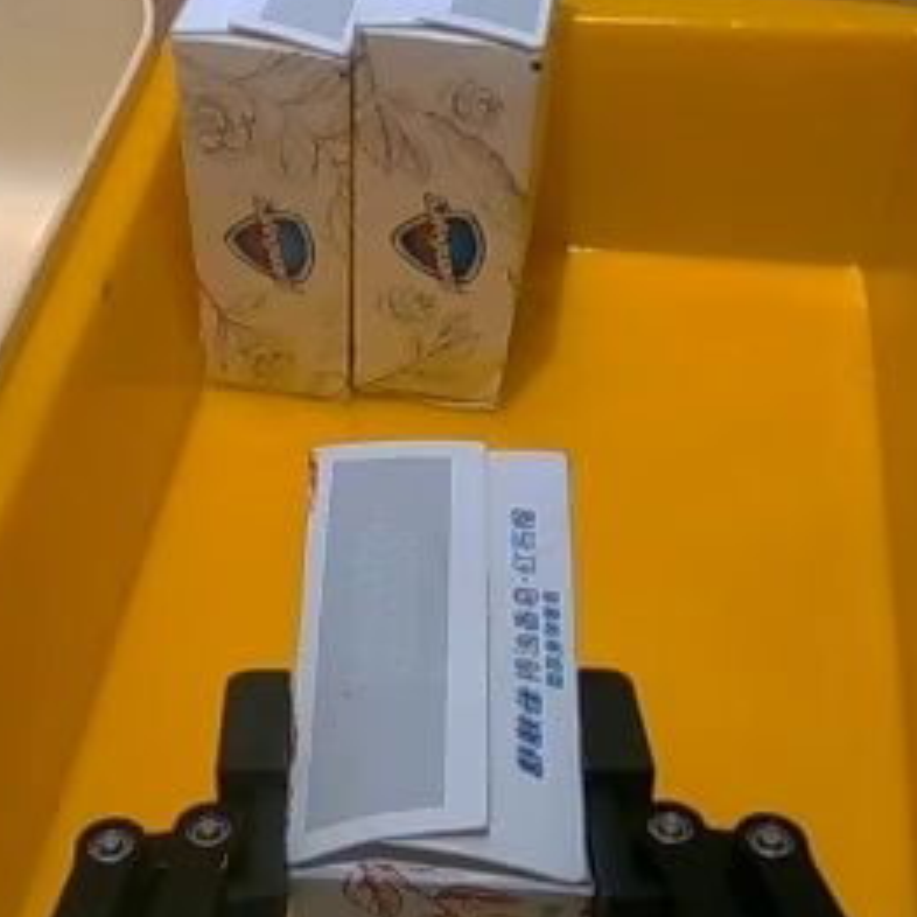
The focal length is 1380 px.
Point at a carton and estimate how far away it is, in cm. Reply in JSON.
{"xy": [435, 852], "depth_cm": 14.7}
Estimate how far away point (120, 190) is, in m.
0.280
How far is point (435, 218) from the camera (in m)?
0.282
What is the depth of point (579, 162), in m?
0.340
